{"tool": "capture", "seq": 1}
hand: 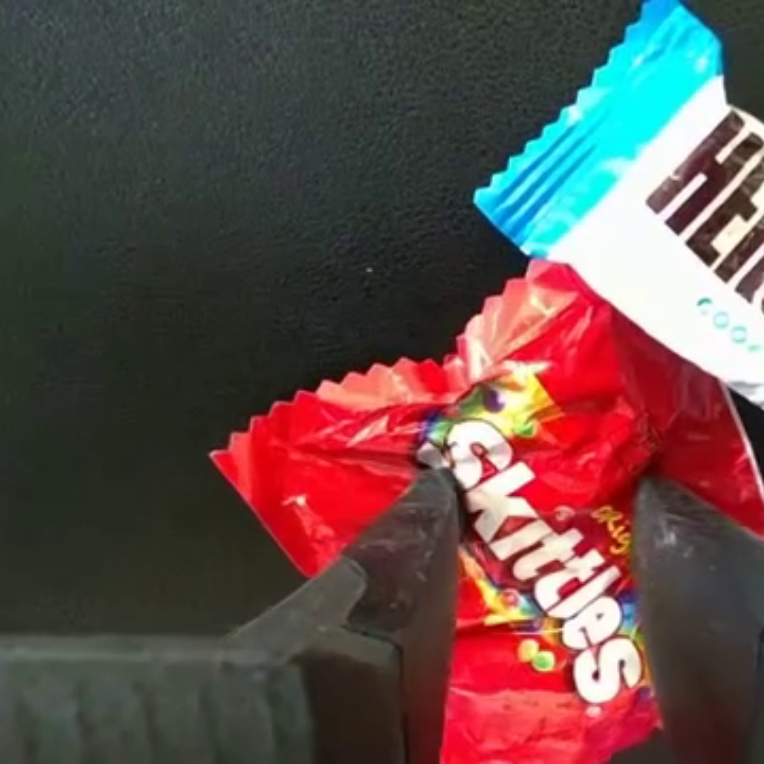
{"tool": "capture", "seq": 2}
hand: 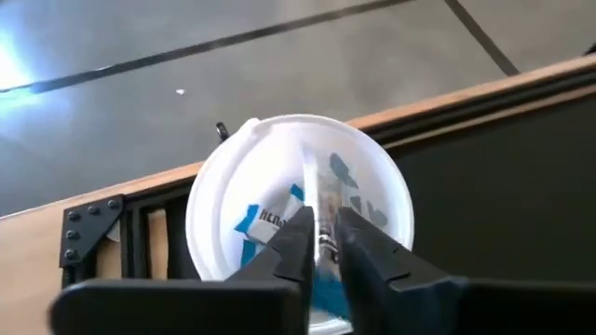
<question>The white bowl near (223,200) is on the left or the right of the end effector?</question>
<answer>Left</answer>
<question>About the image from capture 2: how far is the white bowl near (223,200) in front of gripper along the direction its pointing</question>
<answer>12 centimetres</answer>
